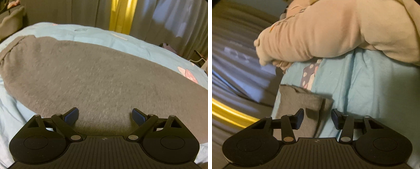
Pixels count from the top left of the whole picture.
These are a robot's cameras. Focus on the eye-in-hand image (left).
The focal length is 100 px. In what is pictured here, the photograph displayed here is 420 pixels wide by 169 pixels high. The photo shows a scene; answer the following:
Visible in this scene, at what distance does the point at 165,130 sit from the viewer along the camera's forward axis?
0.061m

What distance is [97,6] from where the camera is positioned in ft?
2.673

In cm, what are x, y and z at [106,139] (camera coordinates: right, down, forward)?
(0.1, 3.6, 6.1)

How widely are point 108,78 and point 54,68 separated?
12.3 cm

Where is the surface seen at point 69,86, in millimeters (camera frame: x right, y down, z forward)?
(-67, 0, 177)

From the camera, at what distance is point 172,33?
1009 mm

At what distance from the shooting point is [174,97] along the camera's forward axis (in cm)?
19.2

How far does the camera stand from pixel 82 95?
0.171 metres

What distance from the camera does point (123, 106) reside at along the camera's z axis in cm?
17.0

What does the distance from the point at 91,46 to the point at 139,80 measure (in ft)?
0.534

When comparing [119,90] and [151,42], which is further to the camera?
[151,42]

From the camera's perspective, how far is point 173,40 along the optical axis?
108.3cm

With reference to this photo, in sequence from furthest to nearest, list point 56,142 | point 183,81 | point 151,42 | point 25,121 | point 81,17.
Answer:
point 151,42 > point 81,17 > point 183,81 > point 25,121 > point 56,142

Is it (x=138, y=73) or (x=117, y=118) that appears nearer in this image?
(x=117, y=118)

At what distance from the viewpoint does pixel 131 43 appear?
15.44 inches

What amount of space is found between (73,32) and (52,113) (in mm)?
387

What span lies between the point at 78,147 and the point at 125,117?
0.121 meters
